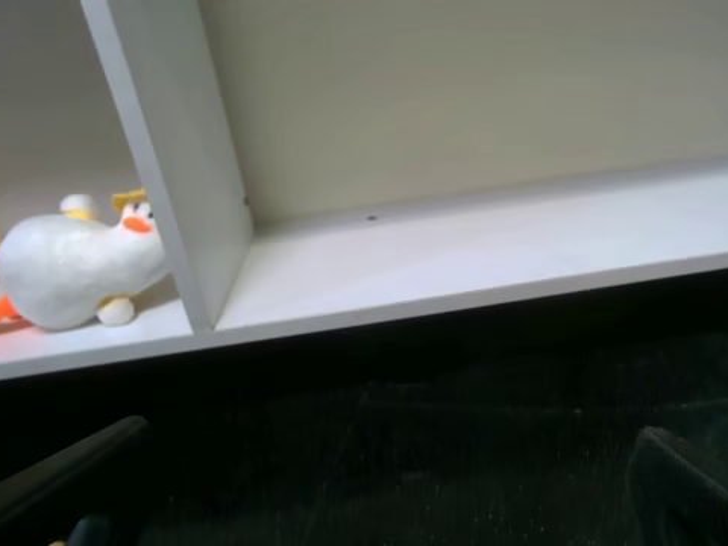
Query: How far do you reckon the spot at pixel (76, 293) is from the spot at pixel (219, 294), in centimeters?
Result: 8.4 cm
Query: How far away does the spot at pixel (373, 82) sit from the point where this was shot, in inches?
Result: 15.9 in
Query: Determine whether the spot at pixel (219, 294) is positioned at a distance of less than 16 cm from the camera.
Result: no
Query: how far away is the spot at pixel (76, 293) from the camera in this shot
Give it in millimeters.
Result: 314 mm
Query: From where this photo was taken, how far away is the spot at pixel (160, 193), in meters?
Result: 0.270 m
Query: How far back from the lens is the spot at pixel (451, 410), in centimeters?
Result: 34.9 cm
